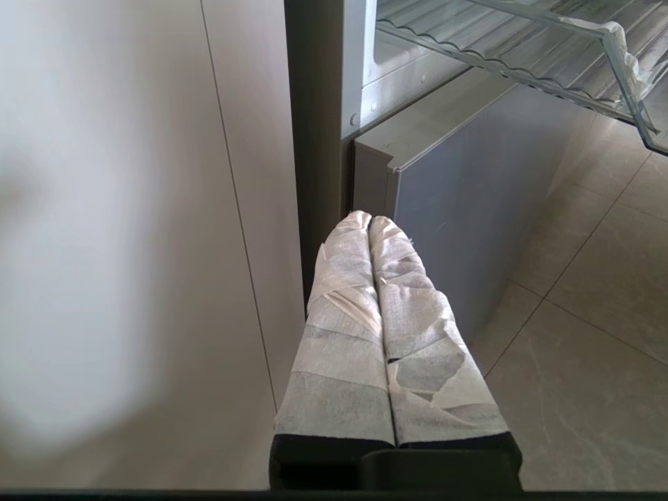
(1) does the camera sit more than 270 cm from the spot at pixel column 575, row 271
Solution: no
(2) For this image, is the spot at pixel column 124, row 224 less than 20 cm away from the camera?
Solution: no
(3) i need the depth for the spot at pixel column 66, row 117
[centimeters]
Solution: about 24.6 cm
(4) The spot at pixel column 77, row 183 and the spot at pixel column 66, row 117: distance? [centimeters]
Solution: about 4.0 cm
